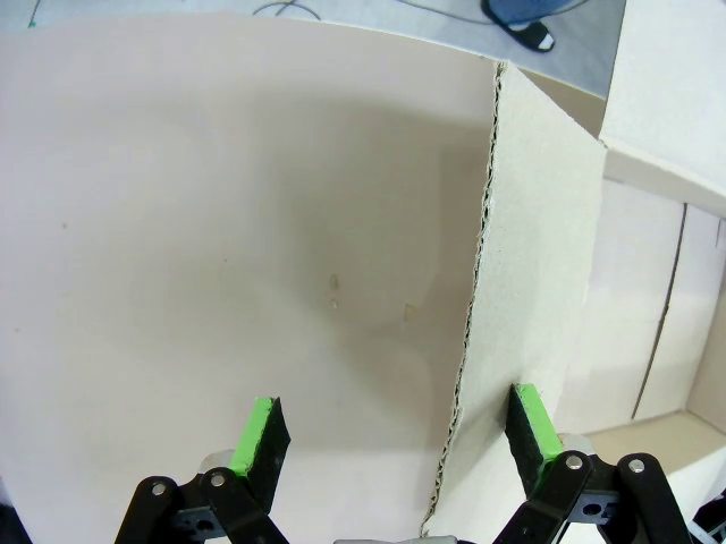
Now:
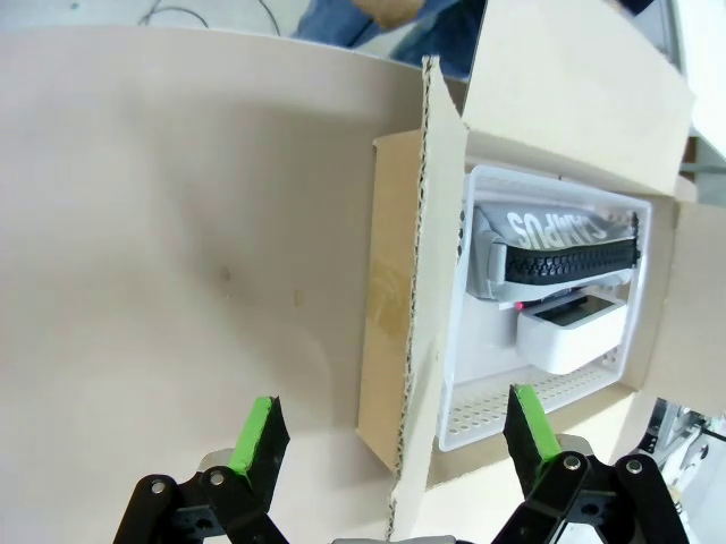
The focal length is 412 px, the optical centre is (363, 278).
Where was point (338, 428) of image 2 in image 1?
[430, 450]
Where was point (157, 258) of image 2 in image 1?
[260, 262]
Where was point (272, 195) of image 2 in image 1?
[387, 204]
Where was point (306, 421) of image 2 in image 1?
[398, 439]
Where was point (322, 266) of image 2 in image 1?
[435, 283]
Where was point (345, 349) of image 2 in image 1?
[449, 370]
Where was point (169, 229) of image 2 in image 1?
[275, 233]
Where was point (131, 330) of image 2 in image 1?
[226, 334]
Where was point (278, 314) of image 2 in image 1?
[384, 329]
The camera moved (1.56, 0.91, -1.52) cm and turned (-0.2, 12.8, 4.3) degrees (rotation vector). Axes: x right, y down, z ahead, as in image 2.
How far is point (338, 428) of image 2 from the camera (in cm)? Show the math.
Match in image 1: (430, 450)
Lens distortion: too large to triangulate
Estimated depth ≈ 33.4 cm
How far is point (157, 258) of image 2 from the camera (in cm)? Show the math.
Match in image 1: (260, 262)
Lens distortion: too large to triangulate
Estimated depth ≈ 25.0 cm
